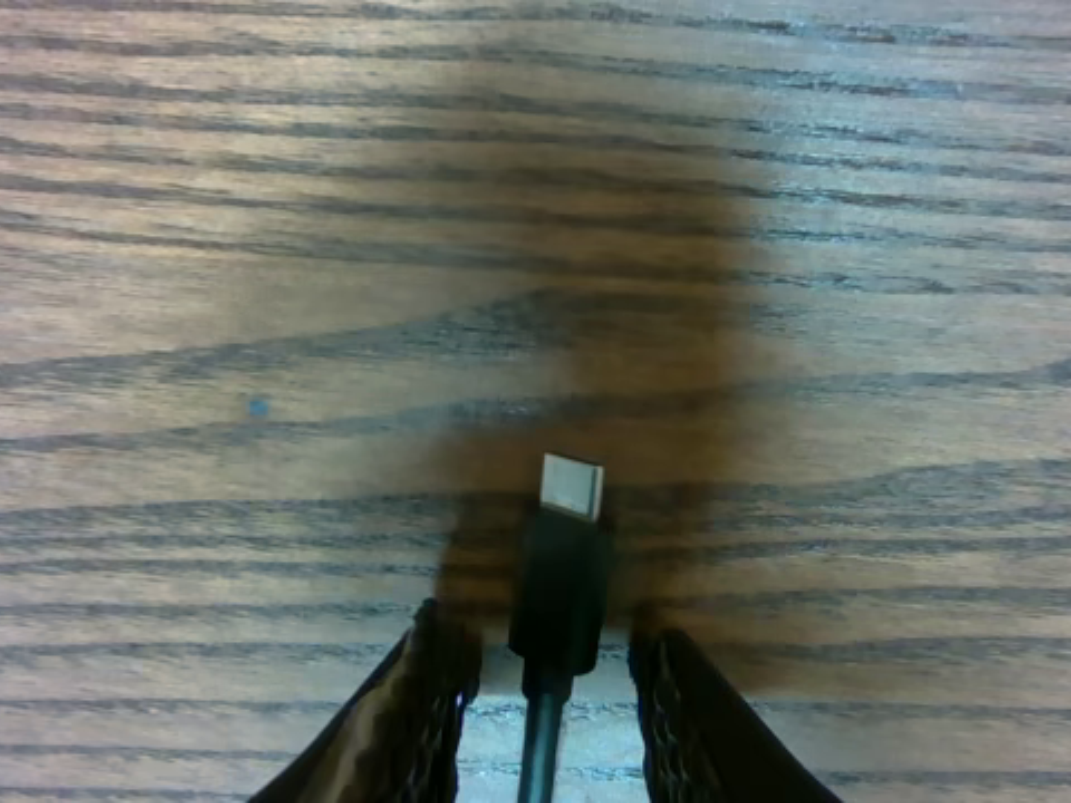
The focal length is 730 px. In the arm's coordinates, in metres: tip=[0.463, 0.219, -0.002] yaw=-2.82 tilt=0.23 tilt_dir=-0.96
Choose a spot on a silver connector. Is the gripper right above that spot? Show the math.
Silver connector: pixel (567, 476)
Where the gripper would land: (563, 664)
Gap right in the picture ~ 0.000 m
Gap up in the picture ~ 0.025 m
Picture right, in the arm's axes = (cos(yaw), sin(yaw)) = (cos(-2.82), sin(-2.82)) = (-0.949, -0.316)
Picture up, in the arm's axes = (-sin(yaw), cos(yaw)) = (0.316, -0.949)
Move = gap right * picture right + gap up * picture up = 0.000 * (-0.949, -0.316) + 0.025 * (0.316, -0.949) = (0.008, -0.024) m
Goal = tip + move = (0.463, 0.219) + (0.008, -0.024) = (0.471, 0.195) m
Length of the move = sqrt(0.008**2 + (-0.024)**2) = 0.025 m
Lined up (within 0.02 m)? 0.025 >= 0.02, so no
